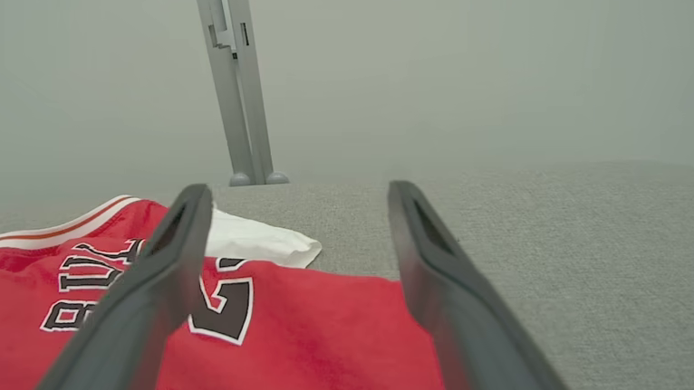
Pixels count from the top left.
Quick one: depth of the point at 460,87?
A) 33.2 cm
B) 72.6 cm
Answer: B
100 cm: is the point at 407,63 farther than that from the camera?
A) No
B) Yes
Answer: A
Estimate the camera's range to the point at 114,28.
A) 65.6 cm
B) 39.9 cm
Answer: A
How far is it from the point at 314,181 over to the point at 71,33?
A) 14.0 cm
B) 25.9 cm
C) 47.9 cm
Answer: C
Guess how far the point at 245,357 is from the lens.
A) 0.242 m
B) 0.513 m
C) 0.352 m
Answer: A
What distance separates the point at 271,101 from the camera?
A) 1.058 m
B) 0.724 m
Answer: B
